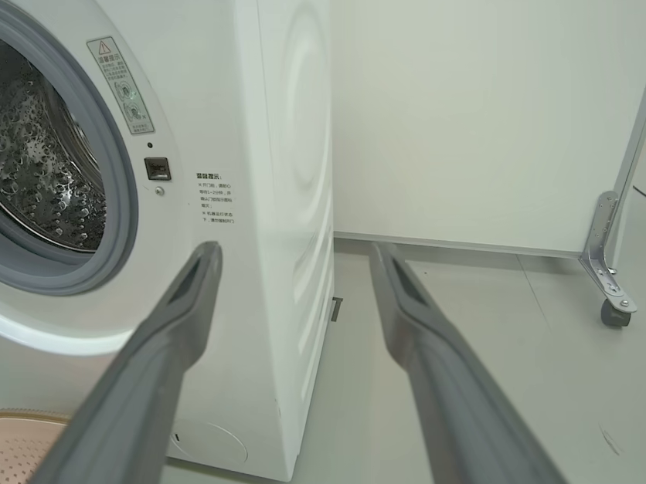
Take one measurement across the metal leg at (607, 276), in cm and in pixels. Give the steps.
Actual size ≈ 25.4 cm
Endpoints: (596, 208), (615, 325)
Apparent size = √((615 - 596)² + (325 - 208)²) = 119 px
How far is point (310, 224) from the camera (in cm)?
53.0
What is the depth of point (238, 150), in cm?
29.7
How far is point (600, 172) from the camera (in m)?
0.761
